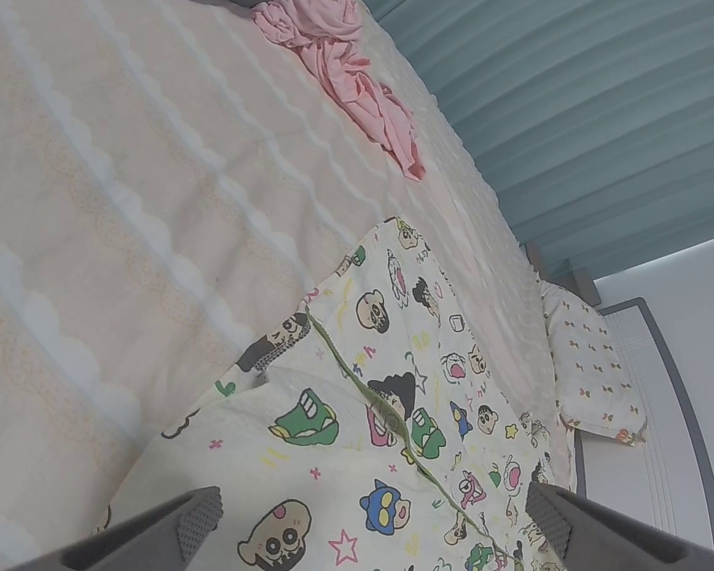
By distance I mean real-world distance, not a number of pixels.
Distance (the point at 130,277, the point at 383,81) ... 66cm
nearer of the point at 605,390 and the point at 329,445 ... the point at 329,445
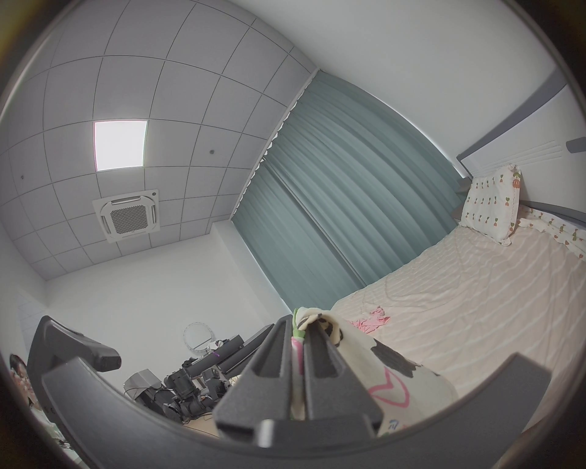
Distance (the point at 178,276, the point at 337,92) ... 385cm
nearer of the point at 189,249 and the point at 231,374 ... the point at 231,374
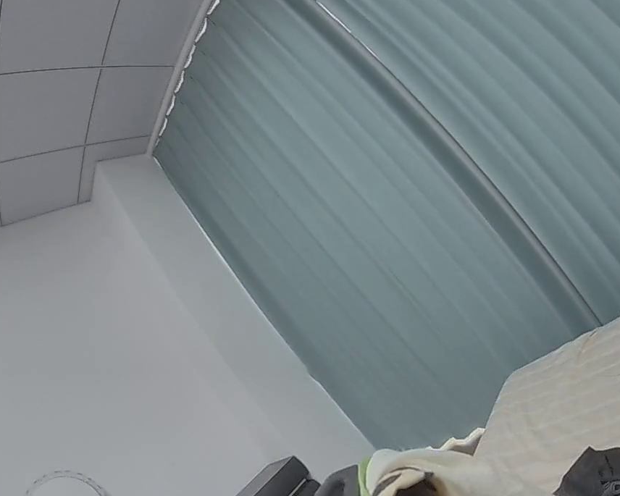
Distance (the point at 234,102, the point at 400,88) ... 106cm
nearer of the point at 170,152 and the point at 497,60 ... the point at 497,60
